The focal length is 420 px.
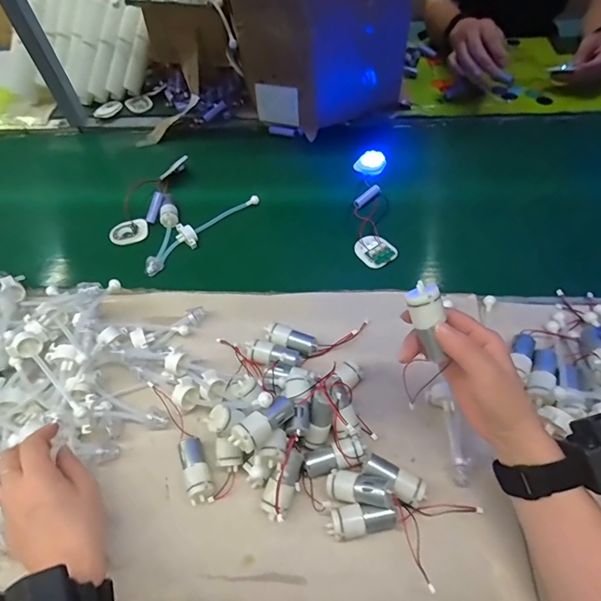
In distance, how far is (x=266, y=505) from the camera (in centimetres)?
39.4

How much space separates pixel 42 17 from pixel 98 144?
10.85 inches

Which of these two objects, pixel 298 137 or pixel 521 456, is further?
pixel 298 137

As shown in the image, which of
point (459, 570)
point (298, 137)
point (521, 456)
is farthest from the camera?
point (298, 137)

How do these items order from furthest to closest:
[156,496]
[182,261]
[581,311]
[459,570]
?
[182,261] > [581,311] > [156,496] > [459,570]

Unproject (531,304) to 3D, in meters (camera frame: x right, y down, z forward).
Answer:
(0.290, 0.005, 0.530)

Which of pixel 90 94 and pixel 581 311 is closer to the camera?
pixel 581 311

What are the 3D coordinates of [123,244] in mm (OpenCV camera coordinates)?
(-281, -89, 668)

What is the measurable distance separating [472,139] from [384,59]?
250 mm

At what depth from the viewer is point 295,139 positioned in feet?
2.625

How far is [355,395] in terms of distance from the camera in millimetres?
470

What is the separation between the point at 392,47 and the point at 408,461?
0.648 metres

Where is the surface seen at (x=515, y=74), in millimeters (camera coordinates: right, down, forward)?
(438, -459, 857)

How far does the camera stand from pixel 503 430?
334 mm

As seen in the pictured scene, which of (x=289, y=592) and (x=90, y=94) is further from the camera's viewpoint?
(x=90, y=94)

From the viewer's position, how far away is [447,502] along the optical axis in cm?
40.2

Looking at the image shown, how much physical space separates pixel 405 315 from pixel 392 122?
0.580 meters

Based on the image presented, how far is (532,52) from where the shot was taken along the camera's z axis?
94.4cm

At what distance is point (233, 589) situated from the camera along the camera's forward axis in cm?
37.7

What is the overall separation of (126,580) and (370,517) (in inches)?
9.07

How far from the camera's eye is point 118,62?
829 millimetres

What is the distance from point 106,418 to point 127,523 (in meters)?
0.110

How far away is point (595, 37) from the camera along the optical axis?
0.772m
